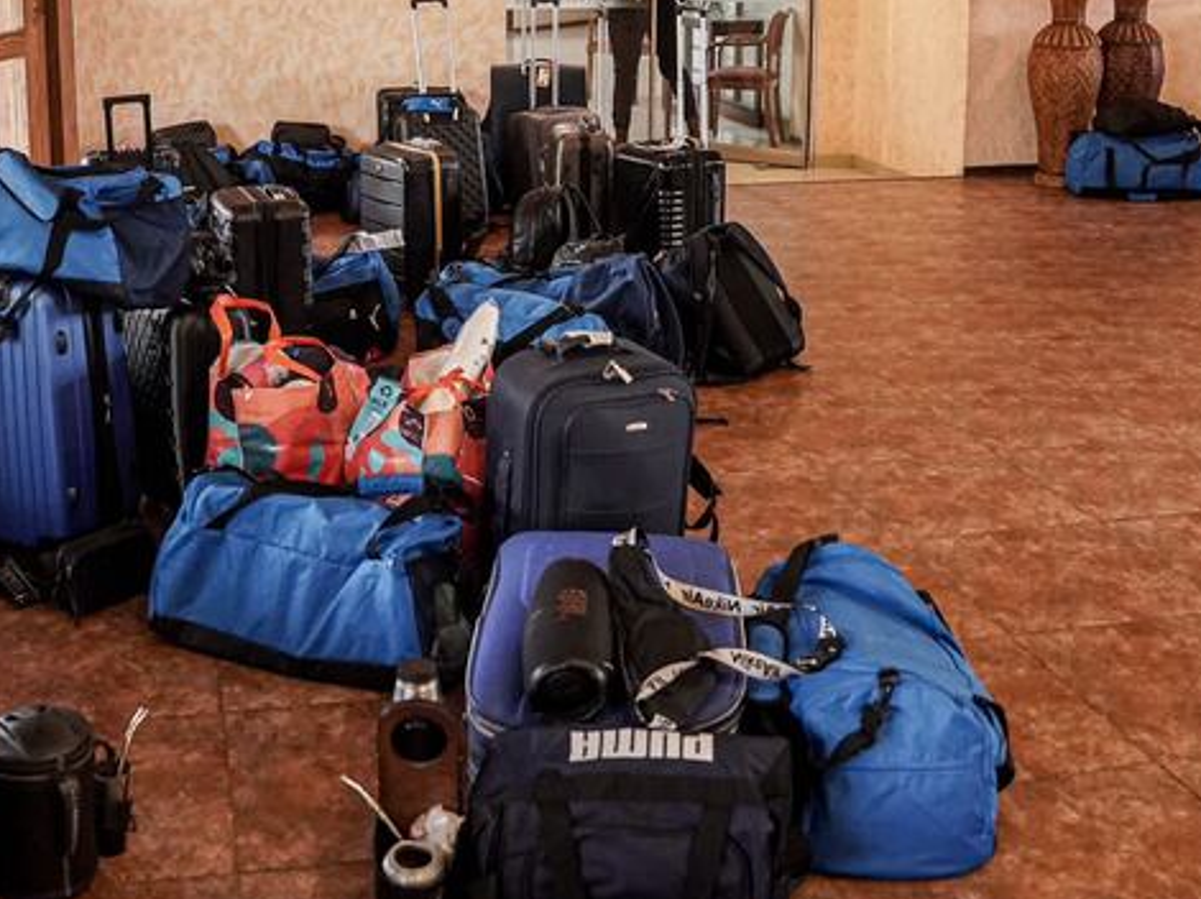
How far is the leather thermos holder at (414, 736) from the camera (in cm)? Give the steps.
Edges: (408, 663), (412, 825)
Physical size ≈ 23.4 cm
Size in pixels = sqrt((412 - 408)^2 + (825 - 663)^2) = 162 px
Focal length ≈ 1730 px
Depth = focal length * physical size / size in pixels = 1730 * 23.4 / 162 = 249.9 cm
